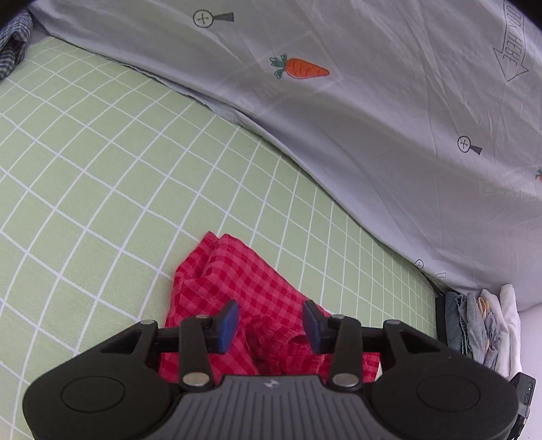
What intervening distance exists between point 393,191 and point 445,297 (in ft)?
1.031

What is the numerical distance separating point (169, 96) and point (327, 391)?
0.360m

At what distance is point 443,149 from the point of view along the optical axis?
0.319m

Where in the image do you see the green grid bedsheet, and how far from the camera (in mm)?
(101,169), 201 mm

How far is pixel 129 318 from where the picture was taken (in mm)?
174

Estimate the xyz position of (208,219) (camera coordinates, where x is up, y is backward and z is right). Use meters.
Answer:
(0.024, -0.249, -0.060)

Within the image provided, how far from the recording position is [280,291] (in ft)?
0.829

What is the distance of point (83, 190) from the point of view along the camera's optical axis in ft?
0.606

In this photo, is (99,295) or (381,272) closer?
(99,295)

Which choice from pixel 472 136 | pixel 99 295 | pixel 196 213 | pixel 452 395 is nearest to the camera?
pixel 452 395

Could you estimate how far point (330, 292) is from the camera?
11.98 inches

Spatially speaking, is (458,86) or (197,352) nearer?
(197,352)

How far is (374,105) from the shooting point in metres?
0.300

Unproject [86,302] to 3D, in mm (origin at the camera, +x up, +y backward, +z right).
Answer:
(-46, -158, -142)

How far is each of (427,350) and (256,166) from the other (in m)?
0.291

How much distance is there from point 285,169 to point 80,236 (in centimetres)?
27.1

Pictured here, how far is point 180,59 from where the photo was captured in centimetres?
26.2

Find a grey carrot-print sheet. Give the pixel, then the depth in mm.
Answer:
(372, 101), 296 mm

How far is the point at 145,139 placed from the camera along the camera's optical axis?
0.240m
